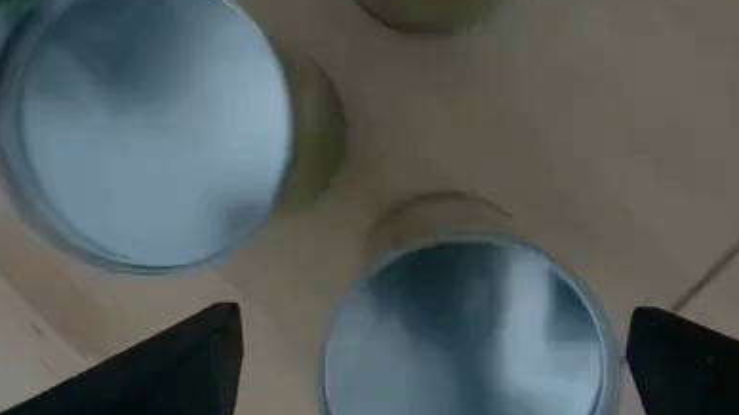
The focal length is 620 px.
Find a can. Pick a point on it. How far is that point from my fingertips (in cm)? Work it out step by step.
Where the fingertips would meet: at (451, 340), depth: about 11.0 cm
Can: at (168, 124), depth: about 13.5 cm
Forward = object depth - fingertip depth = 13.5 - 11.0 = 2.5 cm
Right of the fingertips: about -6.0 cm
Down from the fingertips: about -4.3 cm
Total distance = sqrt(forward^2 + right^2 + down^2) = sqrt(2.5^2 + (-6.0)^2 + (-4.3)^2) = 7.8 cm
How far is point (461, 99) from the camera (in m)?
0.26
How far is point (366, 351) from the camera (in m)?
0.14
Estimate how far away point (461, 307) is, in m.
0.14
